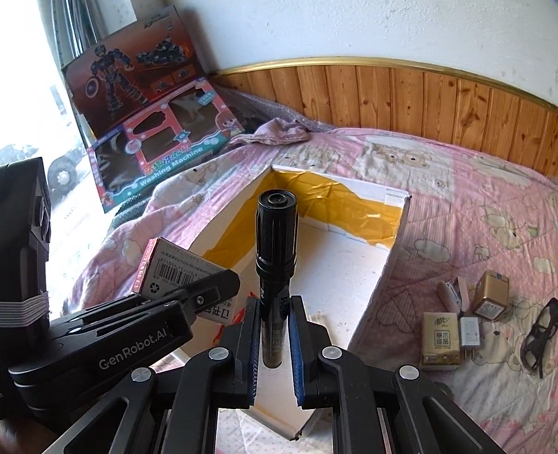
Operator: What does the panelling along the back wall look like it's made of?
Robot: Wood
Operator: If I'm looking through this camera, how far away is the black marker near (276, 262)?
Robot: 9.3 centimetres
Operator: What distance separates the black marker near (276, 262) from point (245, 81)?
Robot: 85.4 centimetres
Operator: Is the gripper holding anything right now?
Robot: Yes, it is holding a black marker upright between its jaws.
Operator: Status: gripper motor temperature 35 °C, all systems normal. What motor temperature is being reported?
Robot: The gripper motor temperature is reported as 35 °C.
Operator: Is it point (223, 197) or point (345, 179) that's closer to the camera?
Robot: point (345, 179)
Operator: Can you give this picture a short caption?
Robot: Gripper over an open box
